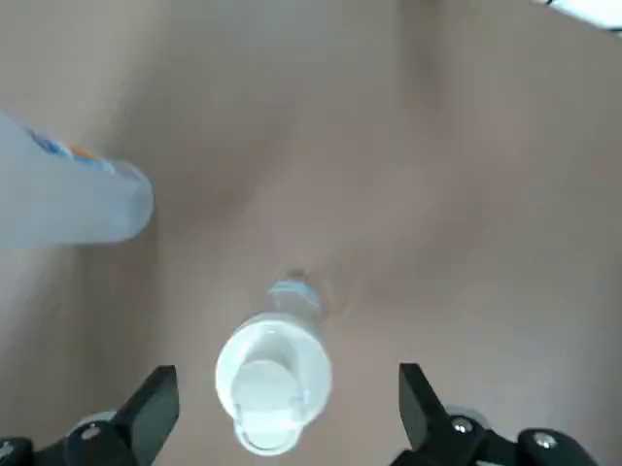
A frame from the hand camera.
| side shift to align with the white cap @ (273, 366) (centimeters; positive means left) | 1.3 |
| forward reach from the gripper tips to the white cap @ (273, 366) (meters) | 0.046 |
